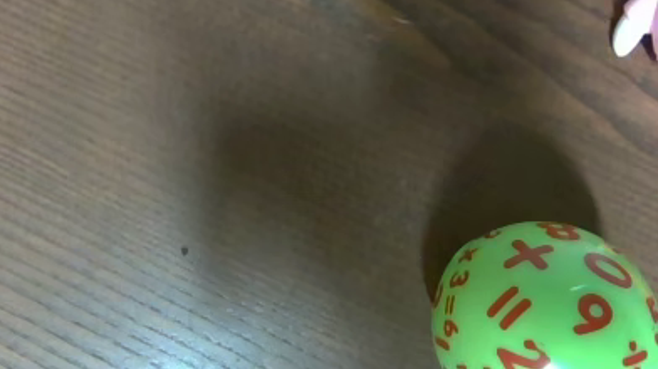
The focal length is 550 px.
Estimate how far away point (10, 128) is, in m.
0.206
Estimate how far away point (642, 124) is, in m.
0.208
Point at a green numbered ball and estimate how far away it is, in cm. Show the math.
Pixel: (544, 321)
Edge pixels: (438, 359), (651, 292)
Size in the image = √((651 - 438)² + (359 - 292)²) = 223 px
True size ≈ 6.2 cm
Distance = focal length × true size / size in the image = 550 × 6.2 / 223 = 15.3 cm
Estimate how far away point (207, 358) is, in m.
0.206
